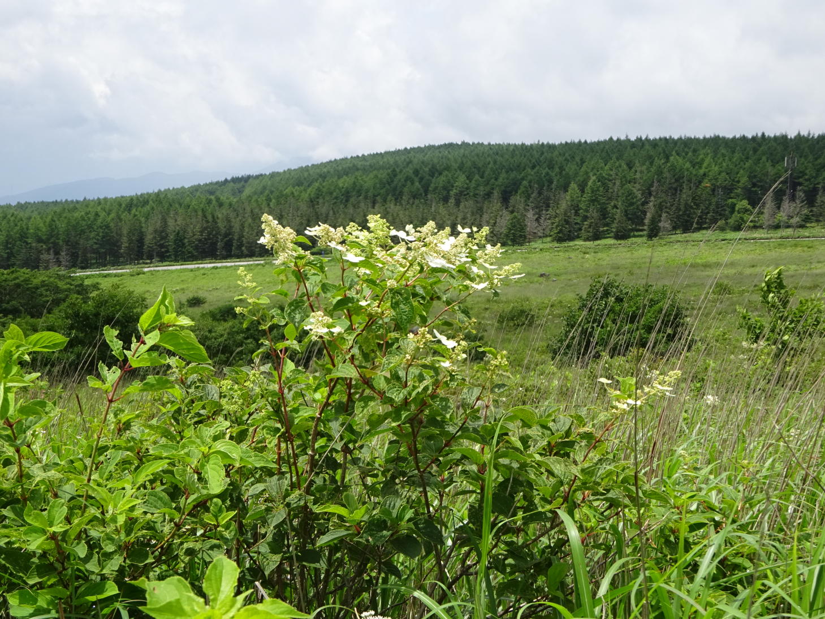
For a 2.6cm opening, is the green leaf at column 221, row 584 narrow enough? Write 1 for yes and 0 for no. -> 0
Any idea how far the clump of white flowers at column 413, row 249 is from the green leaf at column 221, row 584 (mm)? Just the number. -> 660
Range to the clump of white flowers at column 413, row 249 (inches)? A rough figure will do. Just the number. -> 46
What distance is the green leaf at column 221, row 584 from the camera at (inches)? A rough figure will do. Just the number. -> 29
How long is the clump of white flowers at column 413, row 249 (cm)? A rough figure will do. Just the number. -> 52
